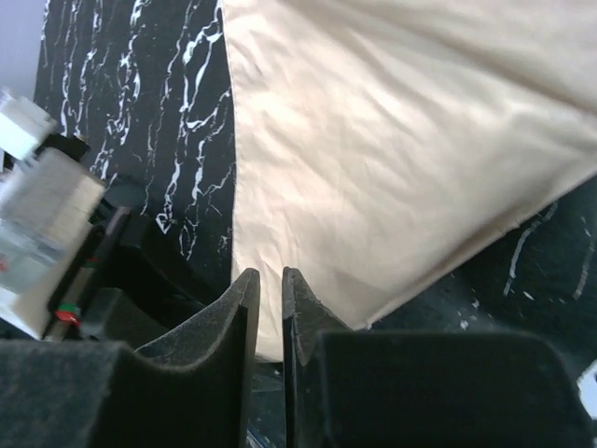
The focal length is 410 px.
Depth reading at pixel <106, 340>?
Maybe 16.6cm.
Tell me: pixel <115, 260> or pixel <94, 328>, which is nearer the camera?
Pixel <94, 328>.
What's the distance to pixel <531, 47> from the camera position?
17.0cm from the camera.
